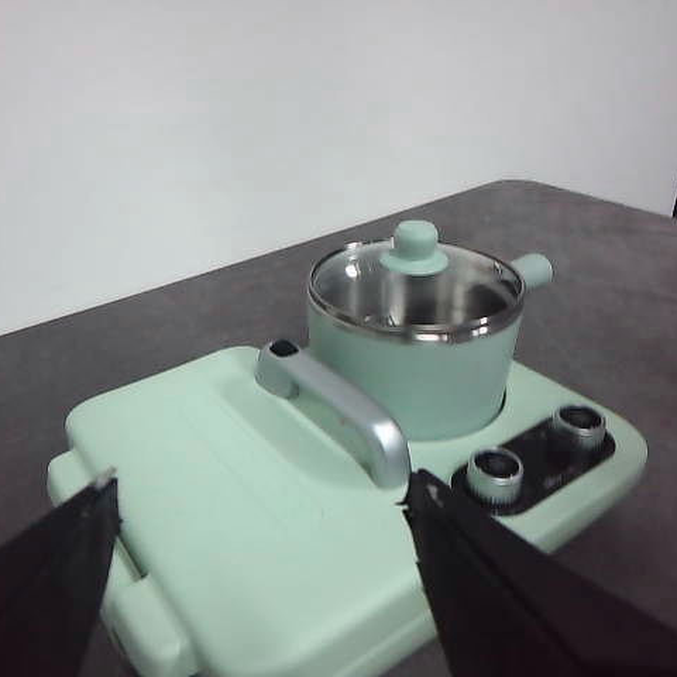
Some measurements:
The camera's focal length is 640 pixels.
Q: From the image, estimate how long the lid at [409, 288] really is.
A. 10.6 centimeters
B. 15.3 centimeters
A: B
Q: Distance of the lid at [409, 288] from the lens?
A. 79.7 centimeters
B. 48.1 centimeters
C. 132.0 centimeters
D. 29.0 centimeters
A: B
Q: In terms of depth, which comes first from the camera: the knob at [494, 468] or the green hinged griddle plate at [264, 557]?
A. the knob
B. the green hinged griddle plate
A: B
